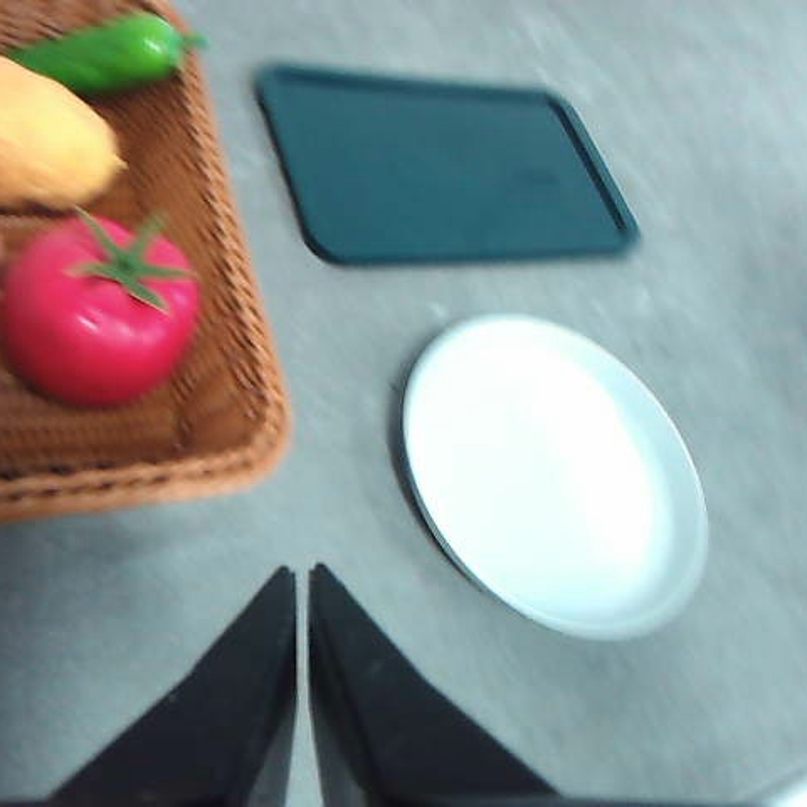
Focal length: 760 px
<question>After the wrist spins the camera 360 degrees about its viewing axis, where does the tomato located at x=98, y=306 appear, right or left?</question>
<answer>left</answer>
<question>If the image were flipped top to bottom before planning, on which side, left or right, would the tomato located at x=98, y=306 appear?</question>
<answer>left</answer>
